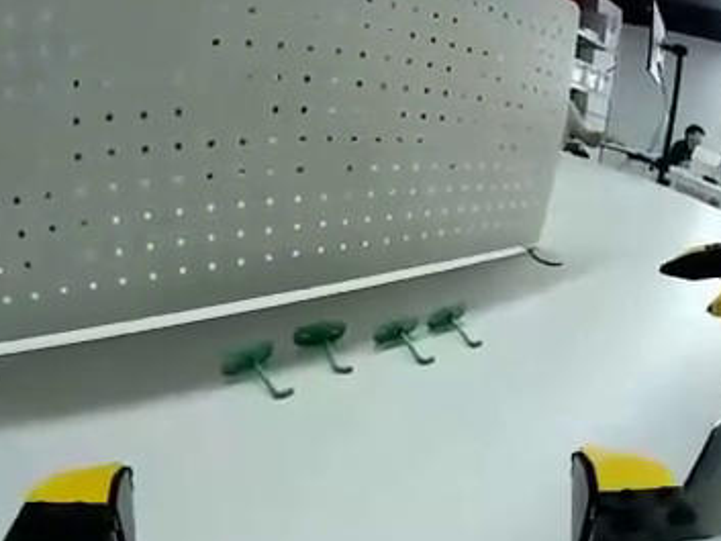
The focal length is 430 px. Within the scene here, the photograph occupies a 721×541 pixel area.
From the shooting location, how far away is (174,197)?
30.7cm

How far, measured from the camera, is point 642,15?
3730 millimetres

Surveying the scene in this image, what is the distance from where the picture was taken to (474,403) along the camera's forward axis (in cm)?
30.7

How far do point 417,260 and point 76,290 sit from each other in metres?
0.35

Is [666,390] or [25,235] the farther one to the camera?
[666,390]

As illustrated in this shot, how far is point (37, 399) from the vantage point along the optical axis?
0.787ft

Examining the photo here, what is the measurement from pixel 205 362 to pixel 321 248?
0.16 meters

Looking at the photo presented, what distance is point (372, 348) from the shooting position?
0.36m

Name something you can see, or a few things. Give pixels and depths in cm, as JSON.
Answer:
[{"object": "white table", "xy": [366, 462], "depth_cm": 24.9}]

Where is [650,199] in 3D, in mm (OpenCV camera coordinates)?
(986, -239, 1214)

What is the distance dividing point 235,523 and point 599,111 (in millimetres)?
5086

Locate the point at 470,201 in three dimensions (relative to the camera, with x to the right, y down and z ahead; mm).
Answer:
(130, -81, 494)

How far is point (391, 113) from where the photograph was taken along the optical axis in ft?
1.26

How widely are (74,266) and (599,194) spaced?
1.24 metres

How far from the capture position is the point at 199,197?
0.32 meters

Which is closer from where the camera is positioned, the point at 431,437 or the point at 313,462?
the point at 313,462

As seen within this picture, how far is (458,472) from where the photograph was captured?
24.6 cm

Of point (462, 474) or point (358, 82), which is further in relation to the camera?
point (358, 82)
